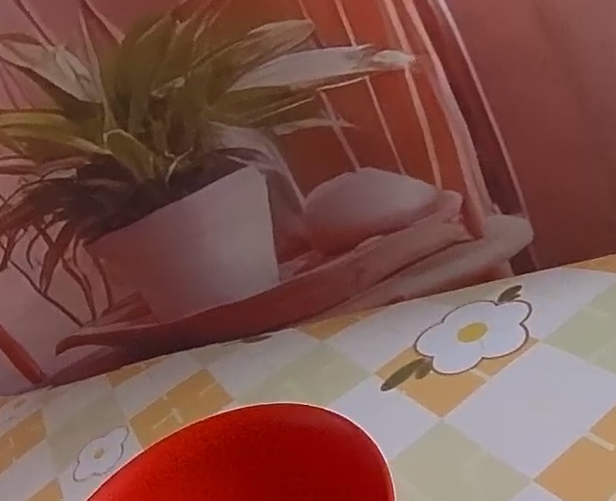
depth to the surface at (188, 462) - 0.197m.
less depth (the surface at (430, 43) vs the surface at (569, 440)) - The surface at (569, 440).
the surface at (341, 74) behind the surface at (555, 406) (depth) - 0.161m.
depth reading for the surface at (33, 171) - 0.460m.
the surface at (590, 113) depth estimate - 0.403m.
measured distance the surface at (430, 43) to the surface at (188, 462) - 0.292m.
measured distance the surface at (341, 74) to the surface at (555, 406) - 0.242m.
